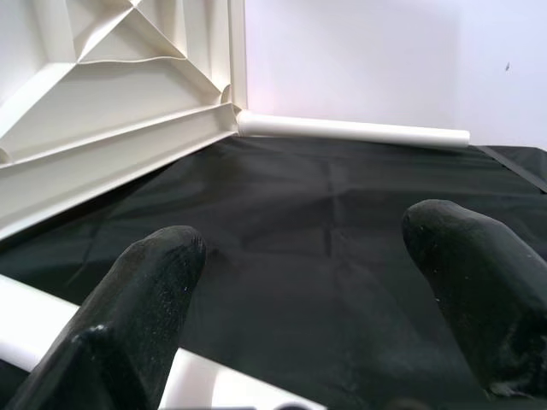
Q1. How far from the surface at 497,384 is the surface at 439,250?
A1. Approximately 2.9 centimeters.

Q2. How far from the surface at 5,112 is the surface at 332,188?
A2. Approximately 34.4 centimeters.

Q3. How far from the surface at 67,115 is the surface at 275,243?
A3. Approximately 20.7 centimeters.

